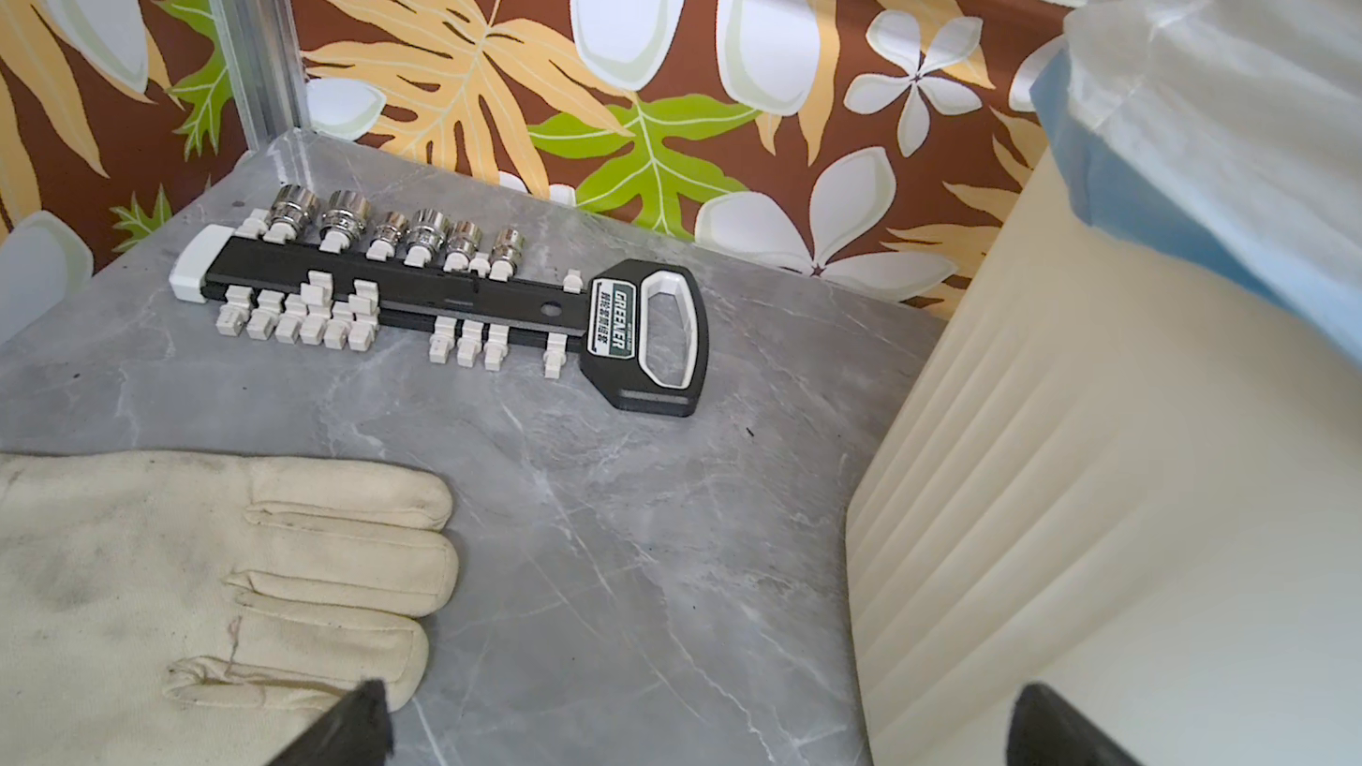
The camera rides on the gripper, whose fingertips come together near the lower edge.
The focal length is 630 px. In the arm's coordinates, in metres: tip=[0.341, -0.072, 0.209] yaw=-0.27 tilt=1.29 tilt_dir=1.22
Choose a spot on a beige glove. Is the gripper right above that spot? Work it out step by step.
Beige glove: pixel (77, 631)
Spot straight below the gripper: below the image
Offset right in the image ≈ -0.192 m
Offset up in the image ≈ 0.081 m
Image right, in the arm's axes = (cos(yaw), sin(yaw)) = (cos(-0.27), sin(-0.27)) = (0.964, -0.267)
Image up, in the arm's axes = (-sin(yaw), cos(yaw)) = (0.267, 0.964)
Move = offset right × image right + offset up × image up = -0.192 × (0.964, -0.267) + 0.081 × (0.267, 0.964) = (-0.163, 0.129) m
New position = tip + move = (0.341, -0.072) + (-0.163, 0.129) = (0.178, 0.057) m
Distance to move = √((-0.163)² + 0.129²) = 0.208 m
Lined up (within 0.02 m)? 0.208 ≥ 0.02, so no
